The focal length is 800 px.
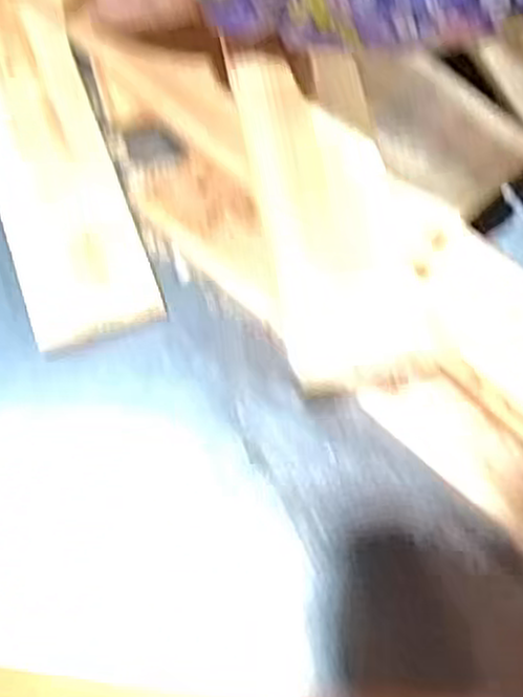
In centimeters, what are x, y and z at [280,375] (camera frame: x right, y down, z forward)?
(1.1, 1.6, 49.0)

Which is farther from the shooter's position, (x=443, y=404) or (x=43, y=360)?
(x=43, y=360)

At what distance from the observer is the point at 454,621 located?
1.459ft

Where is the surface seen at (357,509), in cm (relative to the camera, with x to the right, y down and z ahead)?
(5.4, 9.1, 46.9)

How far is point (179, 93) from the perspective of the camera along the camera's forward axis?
52.5 cm

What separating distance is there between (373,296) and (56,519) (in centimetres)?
23.4

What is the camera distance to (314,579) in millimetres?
461

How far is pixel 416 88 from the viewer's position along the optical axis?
1.678 ft

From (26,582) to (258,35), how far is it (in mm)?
348

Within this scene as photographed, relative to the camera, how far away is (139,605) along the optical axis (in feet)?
1.528

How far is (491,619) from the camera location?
443 millimetres

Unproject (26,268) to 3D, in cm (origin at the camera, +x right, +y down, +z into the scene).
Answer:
(-15.8, -5.3, 53.1)

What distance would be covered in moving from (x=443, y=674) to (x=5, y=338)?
0.322m

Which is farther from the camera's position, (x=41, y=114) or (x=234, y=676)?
(x=41, y=114)

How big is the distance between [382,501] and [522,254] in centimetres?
18.4

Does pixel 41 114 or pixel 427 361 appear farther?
pixel 41 114

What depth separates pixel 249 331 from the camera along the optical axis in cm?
49.6

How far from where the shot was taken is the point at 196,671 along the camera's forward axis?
0.446 m

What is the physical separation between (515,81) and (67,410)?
0.355 meters

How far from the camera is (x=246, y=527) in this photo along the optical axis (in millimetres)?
481

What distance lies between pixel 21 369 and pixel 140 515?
0.395 ft
